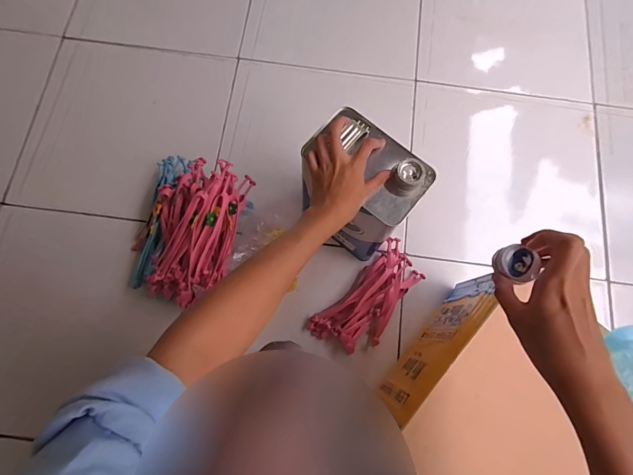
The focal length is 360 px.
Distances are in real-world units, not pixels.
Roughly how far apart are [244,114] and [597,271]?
0.792 meters

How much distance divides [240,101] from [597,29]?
0.837 m

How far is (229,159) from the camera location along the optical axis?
732 millimetres

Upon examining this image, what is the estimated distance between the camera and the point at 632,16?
0.839 metres

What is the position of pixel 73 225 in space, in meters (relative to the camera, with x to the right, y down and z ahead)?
(-0.460, -0.022, 0.677)

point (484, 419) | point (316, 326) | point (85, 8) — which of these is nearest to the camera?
point (484, 419)

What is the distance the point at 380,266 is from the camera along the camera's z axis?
2.110 feet

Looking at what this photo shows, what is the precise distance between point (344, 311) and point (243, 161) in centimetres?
36.3

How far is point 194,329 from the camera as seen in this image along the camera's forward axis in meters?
0.293

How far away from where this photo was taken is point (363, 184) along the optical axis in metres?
0.452

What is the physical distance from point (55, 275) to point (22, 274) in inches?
2.18

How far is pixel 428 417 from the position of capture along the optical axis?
1.302 feet

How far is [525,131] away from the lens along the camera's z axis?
0.788 meters

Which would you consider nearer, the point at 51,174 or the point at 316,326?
the point at 316,326

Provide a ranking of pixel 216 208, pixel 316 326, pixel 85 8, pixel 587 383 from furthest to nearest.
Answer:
1. pixel 85 8
2. pixel 316 326
3. pixel 216 208
4. pixel 587 383

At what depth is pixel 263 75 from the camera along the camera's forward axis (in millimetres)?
781

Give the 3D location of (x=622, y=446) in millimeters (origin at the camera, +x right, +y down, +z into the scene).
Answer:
(207, 141, 242)

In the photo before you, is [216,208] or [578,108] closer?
[216,208]

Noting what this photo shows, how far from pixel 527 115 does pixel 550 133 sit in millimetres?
61

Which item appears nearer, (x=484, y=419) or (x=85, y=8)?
(x=484, y=419)

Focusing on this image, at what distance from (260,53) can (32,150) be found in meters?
0.511

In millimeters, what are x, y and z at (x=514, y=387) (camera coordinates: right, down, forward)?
(221, 168, 400)

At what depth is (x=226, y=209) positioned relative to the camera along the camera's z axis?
574 mm
